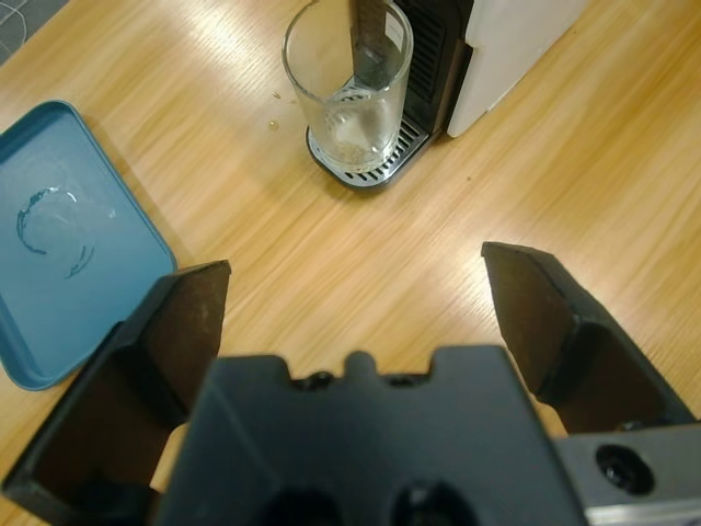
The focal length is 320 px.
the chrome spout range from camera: Not found
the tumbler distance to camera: 10.2 inches
